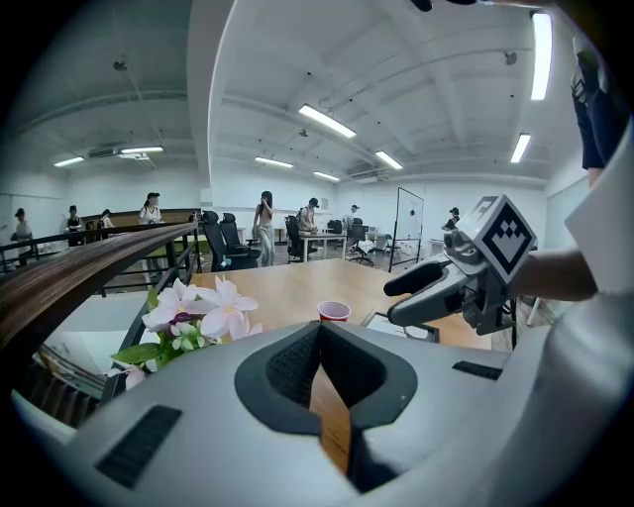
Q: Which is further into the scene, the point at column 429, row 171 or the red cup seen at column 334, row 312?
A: the point at column 429, row 171
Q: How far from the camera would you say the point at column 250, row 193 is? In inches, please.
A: 200.0 inches
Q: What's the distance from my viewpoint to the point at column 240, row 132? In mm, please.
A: 3113 millimeters
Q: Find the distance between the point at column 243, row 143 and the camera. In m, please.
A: 3.652 meters
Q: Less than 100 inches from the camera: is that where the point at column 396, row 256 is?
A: no
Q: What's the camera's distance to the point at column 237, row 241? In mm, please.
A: 2519 millimeters
